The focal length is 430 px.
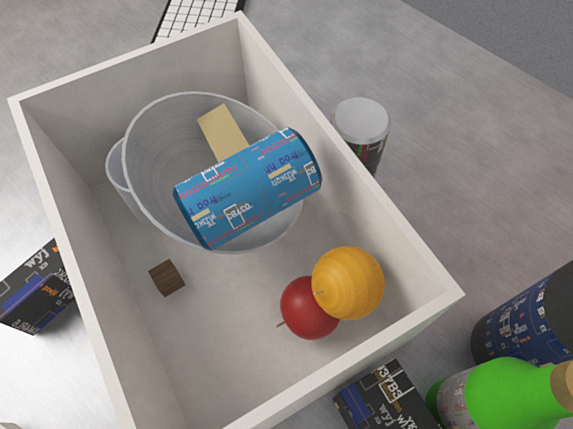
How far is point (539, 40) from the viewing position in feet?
5.405

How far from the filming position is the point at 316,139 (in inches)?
16.80

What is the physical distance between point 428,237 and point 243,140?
0.265 metres

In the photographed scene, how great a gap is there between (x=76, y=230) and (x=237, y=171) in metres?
0.162

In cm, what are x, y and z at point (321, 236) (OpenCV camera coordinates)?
(4.3, 2.7, 53.2)

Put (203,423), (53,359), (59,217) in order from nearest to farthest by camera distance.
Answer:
(59,217) < (203,423) < (53,359)

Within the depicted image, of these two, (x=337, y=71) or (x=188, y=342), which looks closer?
(x=188, y=342)

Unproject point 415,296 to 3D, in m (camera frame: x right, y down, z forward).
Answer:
(0.117, 0.074, 0.387)

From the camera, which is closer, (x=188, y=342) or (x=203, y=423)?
(x=203, y=423)

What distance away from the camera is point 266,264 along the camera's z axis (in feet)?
1.691

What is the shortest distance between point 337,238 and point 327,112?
213 millimetres

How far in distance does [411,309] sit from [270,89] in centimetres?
28.2

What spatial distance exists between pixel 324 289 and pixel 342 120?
7.51 inches

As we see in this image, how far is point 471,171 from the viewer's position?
22.72 inches

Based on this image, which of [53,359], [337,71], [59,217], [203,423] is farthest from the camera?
[337,71]

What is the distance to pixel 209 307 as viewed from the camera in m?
0.491

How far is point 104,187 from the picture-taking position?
569mm

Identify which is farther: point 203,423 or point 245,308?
point 245,308

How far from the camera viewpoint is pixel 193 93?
1.515ft

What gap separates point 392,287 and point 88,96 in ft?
1.238

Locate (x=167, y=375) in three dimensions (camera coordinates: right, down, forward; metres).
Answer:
(-0.128, 0.173, 0.458)

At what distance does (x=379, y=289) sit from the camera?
0.383 metres

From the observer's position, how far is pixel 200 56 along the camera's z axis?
491 millimetres
